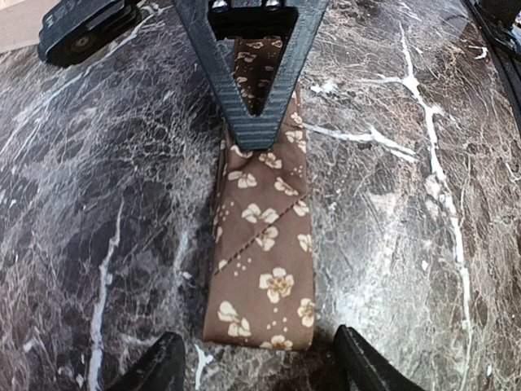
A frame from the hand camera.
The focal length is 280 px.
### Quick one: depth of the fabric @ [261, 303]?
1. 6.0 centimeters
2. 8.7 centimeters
2.

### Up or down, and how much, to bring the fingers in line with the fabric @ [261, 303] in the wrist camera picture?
2.0 centimeters up.

